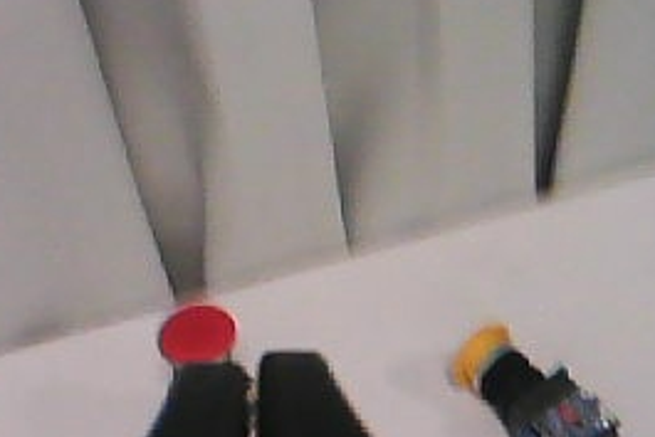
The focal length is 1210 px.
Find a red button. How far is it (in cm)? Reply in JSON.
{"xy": [201, 332], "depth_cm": 57.1}
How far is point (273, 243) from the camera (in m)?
0.69
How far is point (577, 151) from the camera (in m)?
0.70
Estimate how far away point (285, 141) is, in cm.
63.7
